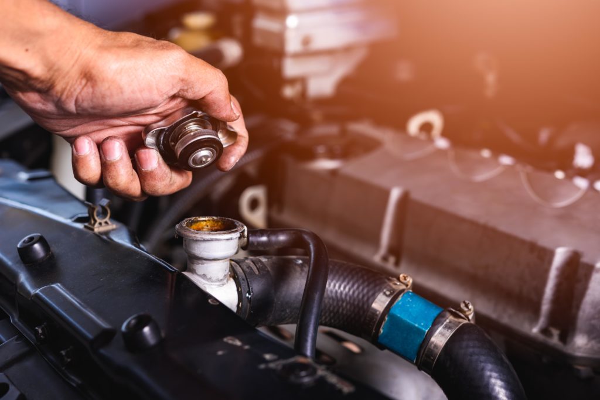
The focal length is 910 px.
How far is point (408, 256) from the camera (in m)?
0.839
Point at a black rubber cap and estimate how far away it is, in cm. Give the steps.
Pixel: (141, 332)
Edges: (122, 333), (160, 331)
Apparent size = sqrt((160 - 122)^2 + (333 - 331)^2) = 38 px
Physical size ≈ 2.3 cm
Distance = focal length * physical size / apparent size = 910 * 2.3 / 38 = 55.1 cm
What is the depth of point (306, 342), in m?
0.567
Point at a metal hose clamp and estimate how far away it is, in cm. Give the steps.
Pixel: (440, 340)
Edges: (420, 369), (459, 311)
Apparent size = sqrt((459 - 420)^2 + (369 - 311)^2) = 70 px
Physical size ≈ 4.6 cm
Distance = focal length * physical size / apparent size = 910 * 4.6 / 70 = 59.8 cm
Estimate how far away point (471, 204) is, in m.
0.798
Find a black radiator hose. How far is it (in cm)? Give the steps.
Pixel: (289, 291)
Edges: (242, 290), (392, 301)
Apparent size = sqrt((392 - 242)^2 + (301 - 290)^2) = 150 px
Physical size ≈ 10.6 cm
Distance = focal length * physical size / apparent size = 910 * 10.6 / 150 = 64.3 cm
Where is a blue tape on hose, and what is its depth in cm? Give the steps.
Pixel: (408, 325)
Edges: (394, 352), (422, 297)
Apparent size = sqrt((422 - 394)^2 + (352 - 297)^2) = 62 px
Physical size ≈ 4.2 cm
Distance = focal length * physical size / apparent size = 910 * 4.2 / 62 = 61.6 cm
